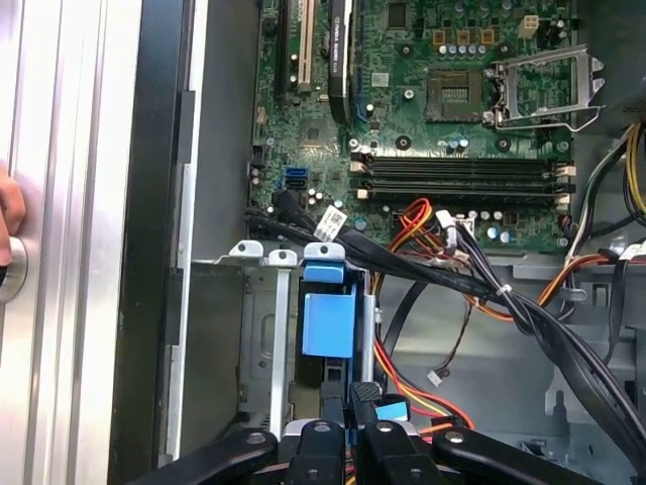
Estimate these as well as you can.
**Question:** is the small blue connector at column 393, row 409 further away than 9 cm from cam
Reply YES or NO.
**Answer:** YES

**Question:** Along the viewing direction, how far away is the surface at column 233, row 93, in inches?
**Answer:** 10.6 in

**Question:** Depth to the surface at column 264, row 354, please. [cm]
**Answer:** 32.6 cm

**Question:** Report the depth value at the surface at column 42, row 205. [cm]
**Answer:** 36.1 cm

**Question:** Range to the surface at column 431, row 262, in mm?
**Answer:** 254 mm

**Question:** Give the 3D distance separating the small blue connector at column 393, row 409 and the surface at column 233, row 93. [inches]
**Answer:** 8.6 in

